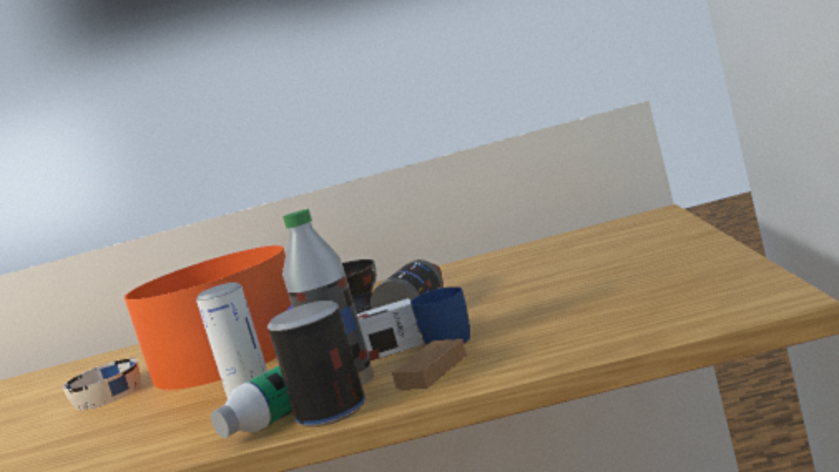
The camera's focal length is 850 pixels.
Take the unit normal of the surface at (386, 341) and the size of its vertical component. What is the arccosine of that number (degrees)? 90 degrees
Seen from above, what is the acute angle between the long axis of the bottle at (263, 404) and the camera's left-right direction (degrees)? 46 degrees
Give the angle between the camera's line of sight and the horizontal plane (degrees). 10 degrees
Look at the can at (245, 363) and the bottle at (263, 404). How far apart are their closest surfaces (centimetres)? 5.9 cm
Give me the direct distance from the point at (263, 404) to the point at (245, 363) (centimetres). 12.5 cm
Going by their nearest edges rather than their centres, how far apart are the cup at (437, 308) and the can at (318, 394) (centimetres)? 11.4 cm
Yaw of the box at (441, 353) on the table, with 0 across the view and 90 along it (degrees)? 57 degrees
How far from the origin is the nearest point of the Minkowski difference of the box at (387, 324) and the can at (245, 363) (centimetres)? 12.0 cm
